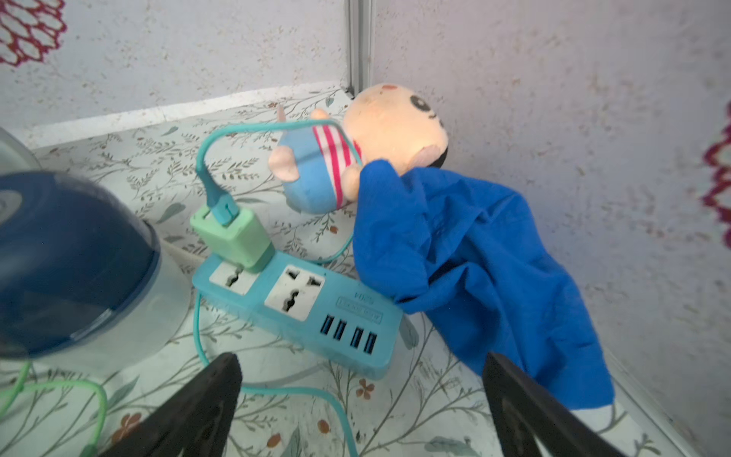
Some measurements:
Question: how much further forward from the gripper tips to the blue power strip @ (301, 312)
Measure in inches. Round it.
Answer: 3 inches more.

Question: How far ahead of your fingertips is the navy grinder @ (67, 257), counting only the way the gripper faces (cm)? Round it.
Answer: Still 4 centimetres.

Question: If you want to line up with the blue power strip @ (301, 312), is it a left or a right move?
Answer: Left, as far as I can tell.

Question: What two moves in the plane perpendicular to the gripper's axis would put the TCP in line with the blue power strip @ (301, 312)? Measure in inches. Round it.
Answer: Go 2 inches left and 2 inches down.

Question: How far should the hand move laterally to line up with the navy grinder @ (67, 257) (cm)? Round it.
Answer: Probably 15 centimetres left.

